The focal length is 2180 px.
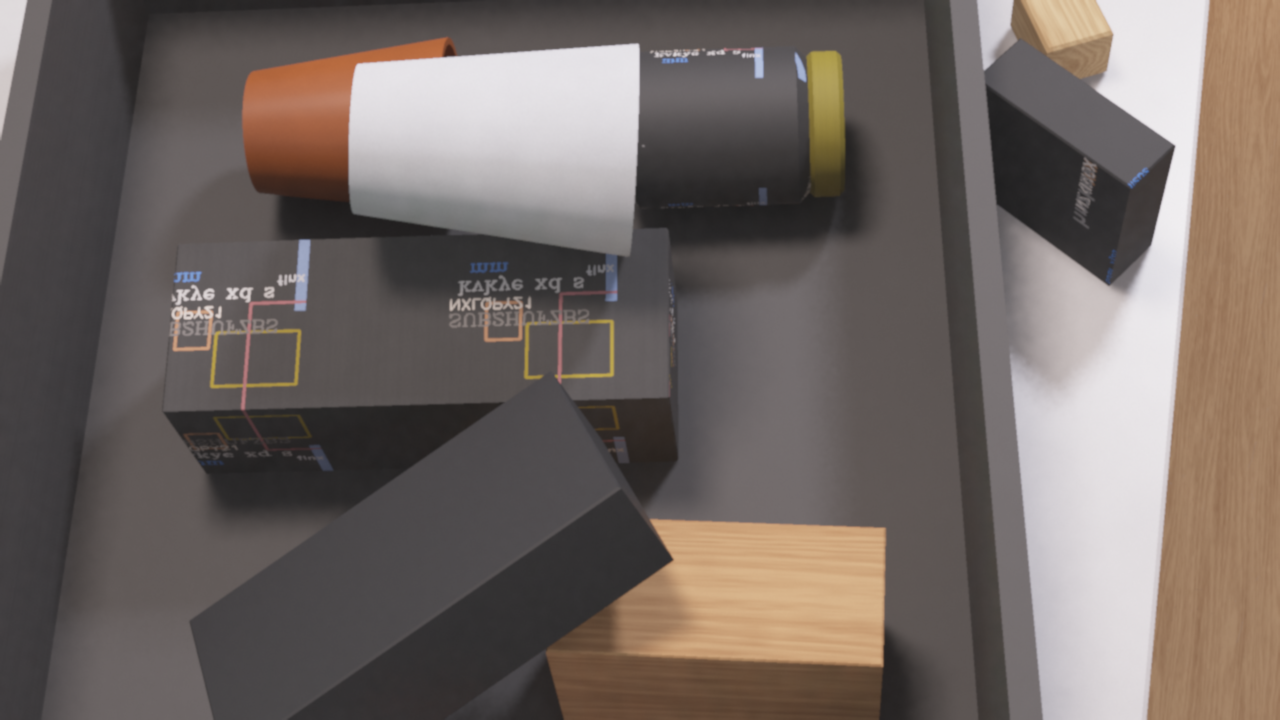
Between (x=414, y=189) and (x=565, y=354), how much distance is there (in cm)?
9.2

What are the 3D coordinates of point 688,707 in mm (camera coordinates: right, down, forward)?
(19, 133, 833)

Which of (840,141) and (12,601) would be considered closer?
(12,601)

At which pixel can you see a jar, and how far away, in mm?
(739,127), 936 mm

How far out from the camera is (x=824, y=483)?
91.8cm

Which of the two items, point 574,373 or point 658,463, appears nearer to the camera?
point 574,373

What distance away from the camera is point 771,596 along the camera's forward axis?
2.624 ft

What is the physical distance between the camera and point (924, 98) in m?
1.014

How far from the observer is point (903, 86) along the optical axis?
101.9cm

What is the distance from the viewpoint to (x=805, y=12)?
3.427 feet

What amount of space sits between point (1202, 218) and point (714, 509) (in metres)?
1.215

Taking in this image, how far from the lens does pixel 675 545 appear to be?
2.667ft

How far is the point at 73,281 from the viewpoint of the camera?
3.100 feet

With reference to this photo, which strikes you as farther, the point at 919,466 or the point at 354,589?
the point at 919,466

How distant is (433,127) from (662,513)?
0.640 ft

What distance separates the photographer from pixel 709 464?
0.926m

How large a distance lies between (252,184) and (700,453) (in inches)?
10.03

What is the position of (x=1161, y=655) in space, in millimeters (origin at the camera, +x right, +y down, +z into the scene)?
(430, 244, 1800)
